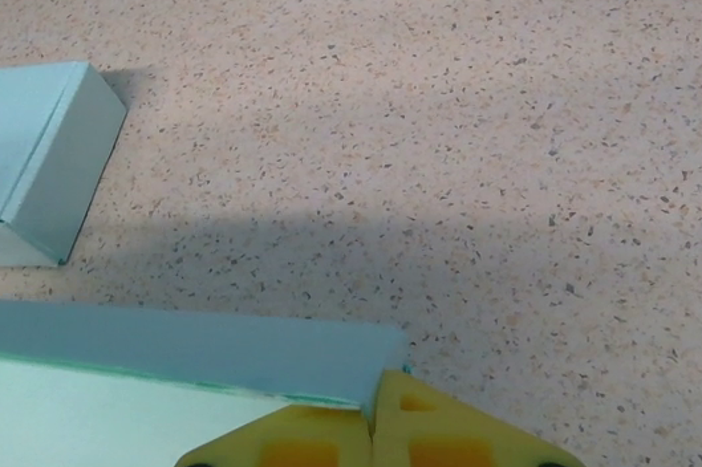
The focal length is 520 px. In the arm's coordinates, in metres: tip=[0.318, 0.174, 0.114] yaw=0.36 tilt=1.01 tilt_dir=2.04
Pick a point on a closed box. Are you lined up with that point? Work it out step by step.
Closed box: at (12, 158)
Spot straight below the gripper: (373, 409)
Gap right in the picture: about -0.186 m
Gap up in the picture: about 0.135 m
Picture right, in the arm's axes = (cos(yaw), sin(yaw)) = (cos(0.36), sin(0.36)) = (0.936, 0.352)
Picture up, in the arm's axes = (-sin(yaw), cos(yaw)) = (-0.352, 0.936)
Move = gap right * picture right + gap up * picture up = -0.186 * (0.936, 0.352) + 0.135 * (-0.352, 0.936) = (-0.222, 0.061) m
Goal = tip + move = (0.318, 0.174) + (-0.222, 0.061) = (0.096, 0.235) m
Length of the move = sqrt((-0.222)^2 + 0.061^2) = 0.230 m
Lined up (within 0.02 m)? 0.230 >= 0.02, so no
